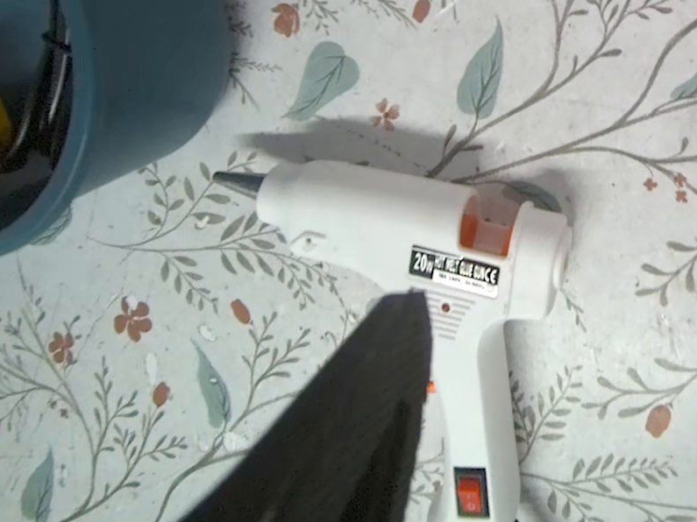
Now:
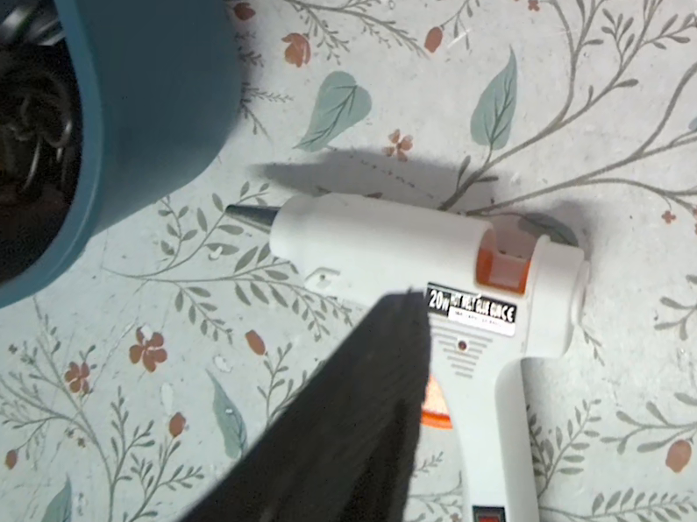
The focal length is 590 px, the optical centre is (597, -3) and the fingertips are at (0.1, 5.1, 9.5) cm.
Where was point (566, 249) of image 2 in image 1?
[549, 215]
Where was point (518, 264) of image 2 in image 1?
[502, 231]
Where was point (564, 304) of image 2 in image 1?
[546, 268]
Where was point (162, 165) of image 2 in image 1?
[148, 129]
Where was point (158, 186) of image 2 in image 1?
[144, 152]
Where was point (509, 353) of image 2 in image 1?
[492, 315]
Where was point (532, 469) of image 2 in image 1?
[514, 435]
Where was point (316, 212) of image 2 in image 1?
[303, 177]
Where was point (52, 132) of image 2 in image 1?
[41, 100]
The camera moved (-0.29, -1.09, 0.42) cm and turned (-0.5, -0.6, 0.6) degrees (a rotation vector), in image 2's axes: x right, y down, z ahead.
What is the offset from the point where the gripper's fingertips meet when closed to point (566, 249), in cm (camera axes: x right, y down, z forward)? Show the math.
Same point in image 1: (549, 215)
Lens distortion: small
Corrected for the turn = (549, 215) rotated by (0.5, 0.6, -0.6) degrees = (558, 209)
Disparity in y = 209 − 249 = -40 px
Pixels from centre = 209 − (-3) = 212 px
Depth = (focal length × move down − pixels from centre × move ahead) / disparity = (590 × (-1.09) − 212 × 0.42) / (-40) = (-643.1 − 89.04) / (-40) = -732.14 / (-40) = 18.3 cm
Right of the camera ≈ -1.0 cm
Down from the camera ≈ 7.3 cm
Offset = (right, down, depth) − fingertips = (-1.0, 7.3, 18.3) − (0.1, 5.1, 9.5) = (-1.1, 2.2, 8.8) cm
Between the fingers? no
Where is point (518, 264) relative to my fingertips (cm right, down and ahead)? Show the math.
Same point in image 1: (502, 231)
Lens distortion: small
Corrected for the turn = (502, 231) rotated by (0.5, 0.6, -0.6) degrees = (511, 226)
Disparity in y = 226 − 264 = -38 px
Pixels from centre = 226 − (-3) = 229 px
Depth = (focal length × move down − pixels from centre × move ahead) / disparity = (590 × (-1.09) − 229 × 0.42) / (-38) = (-643.1 − 96.18) / (-38) = -739.28 / (-38) = 19.5 cm
Right of the camera ≈ -2.6 cm
Down from the camera ≈ 8.2 cm
Offset = (right, down, depth) − fingertips = (-2.6, 8.2, 19.5) − (0.1, 5.1, 9.5) = (-2.7, 3.1, 10.0) cm
Between the fingers? no
